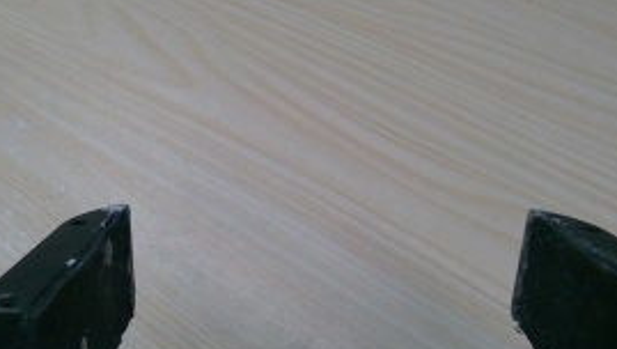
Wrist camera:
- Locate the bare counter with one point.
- (271, 92)
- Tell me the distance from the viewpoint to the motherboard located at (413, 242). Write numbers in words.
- Motherboard not found
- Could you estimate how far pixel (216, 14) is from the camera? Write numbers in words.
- Ten inches
